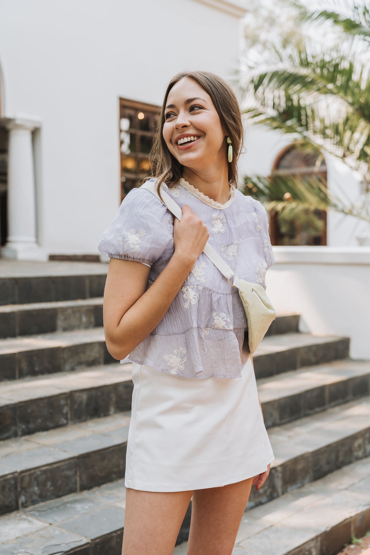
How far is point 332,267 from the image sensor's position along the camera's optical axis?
538 centimetres

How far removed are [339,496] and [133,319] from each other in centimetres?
238

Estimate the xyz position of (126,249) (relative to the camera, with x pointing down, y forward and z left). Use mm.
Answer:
(-66, 1332, 137)

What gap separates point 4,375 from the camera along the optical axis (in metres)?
3.30

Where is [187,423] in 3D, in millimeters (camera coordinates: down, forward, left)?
(354, 1378, -7)

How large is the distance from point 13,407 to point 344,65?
5.45 meters

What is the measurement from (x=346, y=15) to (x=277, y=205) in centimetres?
235

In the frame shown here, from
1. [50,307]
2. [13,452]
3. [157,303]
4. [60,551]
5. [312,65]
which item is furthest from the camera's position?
[312,65]

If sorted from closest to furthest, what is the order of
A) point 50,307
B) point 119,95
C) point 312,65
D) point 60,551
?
1. point 60,551
2. point 50,307
3. point 312,65
4. point 119,95

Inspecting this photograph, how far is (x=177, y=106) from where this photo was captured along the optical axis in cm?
148

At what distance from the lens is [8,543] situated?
217 cm

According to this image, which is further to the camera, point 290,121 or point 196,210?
point 290,121

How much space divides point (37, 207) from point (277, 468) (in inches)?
198

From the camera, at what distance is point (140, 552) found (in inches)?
52.5

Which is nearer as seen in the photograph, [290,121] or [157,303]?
[157,303]

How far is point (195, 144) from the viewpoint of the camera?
1.46 m

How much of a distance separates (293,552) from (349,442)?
134cm

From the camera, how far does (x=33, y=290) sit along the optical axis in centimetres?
429

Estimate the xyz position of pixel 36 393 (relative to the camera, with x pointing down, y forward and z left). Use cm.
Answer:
(62, 308, 80)

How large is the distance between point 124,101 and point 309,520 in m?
6.42

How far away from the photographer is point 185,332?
1425mm

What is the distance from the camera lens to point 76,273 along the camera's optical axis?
4699 millimetres
